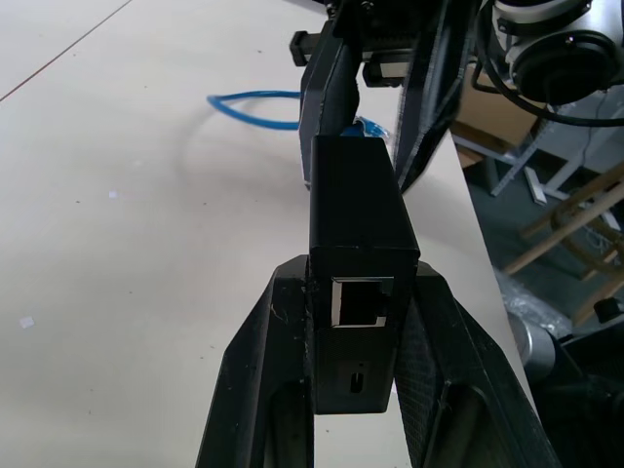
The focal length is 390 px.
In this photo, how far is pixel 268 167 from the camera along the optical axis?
29.1 cm

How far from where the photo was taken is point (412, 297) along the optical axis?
2.95 inches

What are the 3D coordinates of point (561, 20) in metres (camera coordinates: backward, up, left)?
(-0.215, 0.122, -0.141)

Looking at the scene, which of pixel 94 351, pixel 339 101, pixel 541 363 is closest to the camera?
pixel 339 101

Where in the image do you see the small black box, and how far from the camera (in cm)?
(357, 242), 7.2 cm

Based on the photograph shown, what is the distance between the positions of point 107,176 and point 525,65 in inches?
10.65

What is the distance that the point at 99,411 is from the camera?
0.521 feet

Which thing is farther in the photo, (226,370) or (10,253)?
(10,253)

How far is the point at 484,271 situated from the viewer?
0.286 metres

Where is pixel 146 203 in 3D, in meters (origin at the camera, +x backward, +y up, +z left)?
(-0.239, 0.020, 0.103)

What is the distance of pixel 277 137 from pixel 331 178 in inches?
9.50

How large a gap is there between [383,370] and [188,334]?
5.20 inches

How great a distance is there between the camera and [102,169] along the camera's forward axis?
0.246 m

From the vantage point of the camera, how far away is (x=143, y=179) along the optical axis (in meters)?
0.250

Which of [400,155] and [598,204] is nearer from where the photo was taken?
[400,155]

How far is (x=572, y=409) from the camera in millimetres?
332

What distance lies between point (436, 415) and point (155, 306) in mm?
167

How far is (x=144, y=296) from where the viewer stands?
19.8 centimetres
